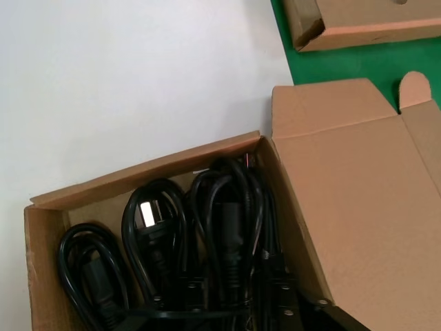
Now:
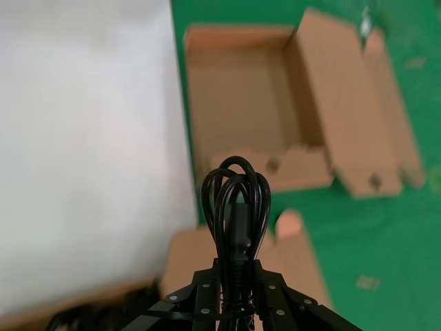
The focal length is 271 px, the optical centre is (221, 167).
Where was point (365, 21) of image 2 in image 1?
out of view
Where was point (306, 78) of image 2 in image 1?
out of view
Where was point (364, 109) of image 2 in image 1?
out of view
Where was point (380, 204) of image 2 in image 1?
out of view
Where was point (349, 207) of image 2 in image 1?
out of view
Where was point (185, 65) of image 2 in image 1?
out of view
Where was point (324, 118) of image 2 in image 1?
out of view
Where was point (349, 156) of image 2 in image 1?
out of view
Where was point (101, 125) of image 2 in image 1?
out of view
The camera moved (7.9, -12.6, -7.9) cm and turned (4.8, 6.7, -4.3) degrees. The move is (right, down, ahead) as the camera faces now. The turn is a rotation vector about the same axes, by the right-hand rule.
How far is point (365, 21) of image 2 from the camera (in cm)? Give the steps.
Same point in image 1: out of view, so can't triangulate
Estimated depth ≈ 54.1 cm
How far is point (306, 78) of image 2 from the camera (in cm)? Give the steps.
Same point in image 1: out of view, so can't triangulate
Estimated depth ≈ 42.5 cm
